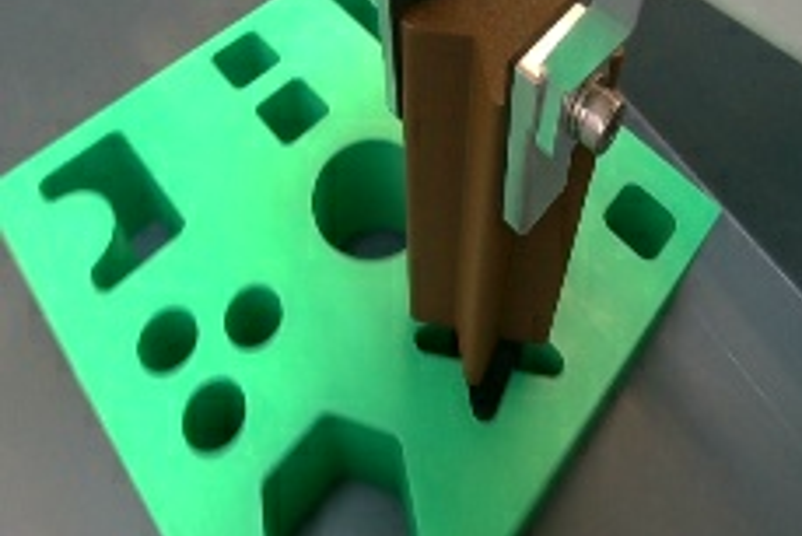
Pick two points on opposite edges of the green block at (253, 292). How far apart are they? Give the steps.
Actual size ≈ 24.1 cm
Opposite edges: (43, 152), (544, 487)
Apparent size = √((544 - 43)² + (487 - 152)²) = 603 px
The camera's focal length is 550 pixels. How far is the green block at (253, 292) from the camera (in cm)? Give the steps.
Depth = focal length · actual size / apparent size = 550 · 24.1 / 603 = 22.0 cm
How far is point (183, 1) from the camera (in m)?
0.376
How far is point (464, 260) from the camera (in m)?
0.168
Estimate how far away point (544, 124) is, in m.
0.115
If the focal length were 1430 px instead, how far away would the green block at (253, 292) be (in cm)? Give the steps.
Depth = focal length · actual size / apparent size = 1430 · 24.1 / 603 = 57.2 cm
